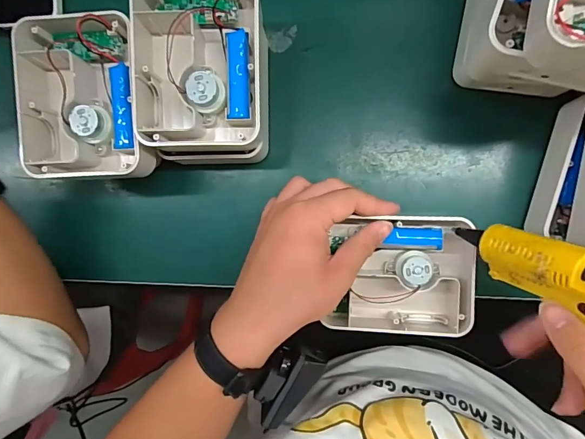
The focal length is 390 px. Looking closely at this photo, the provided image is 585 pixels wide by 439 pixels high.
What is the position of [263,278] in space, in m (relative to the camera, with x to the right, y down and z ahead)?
(-0.022, 0.044, 0.290)

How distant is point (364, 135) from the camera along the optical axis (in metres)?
0.371

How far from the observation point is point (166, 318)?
0.776 metres

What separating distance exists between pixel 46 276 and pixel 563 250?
409 mm

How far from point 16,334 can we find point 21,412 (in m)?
0.063

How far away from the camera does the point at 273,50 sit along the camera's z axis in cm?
37.3

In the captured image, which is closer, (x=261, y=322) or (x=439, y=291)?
(x=261, y=322)

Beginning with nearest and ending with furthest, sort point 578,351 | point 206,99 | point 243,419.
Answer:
point 578,351 → point 206,99 → point 243,419

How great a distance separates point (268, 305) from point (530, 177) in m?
0.256

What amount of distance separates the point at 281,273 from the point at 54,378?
0.220 m

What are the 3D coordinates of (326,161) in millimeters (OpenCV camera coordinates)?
(32, -55, 372)

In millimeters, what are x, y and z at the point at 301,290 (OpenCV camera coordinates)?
(6, 51, 280)

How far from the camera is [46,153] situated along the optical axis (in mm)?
330

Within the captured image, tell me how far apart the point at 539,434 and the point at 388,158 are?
0.323 m

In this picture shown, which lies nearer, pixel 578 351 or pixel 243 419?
pixel 578 351

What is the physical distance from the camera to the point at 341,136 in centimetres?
37.1

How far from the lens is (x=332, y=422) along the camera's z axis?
1.100 ft

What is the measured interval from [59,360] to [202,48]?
292 mm

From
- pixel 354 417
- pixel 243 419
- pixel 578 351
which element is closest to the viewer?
pixel 578 351

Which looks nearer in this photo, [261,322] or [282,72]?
[261,322]

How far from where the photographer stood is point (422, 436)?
1.059 ft

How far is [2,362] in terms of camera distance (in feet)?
0.972

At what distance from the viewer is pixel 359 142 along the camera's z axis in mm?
371
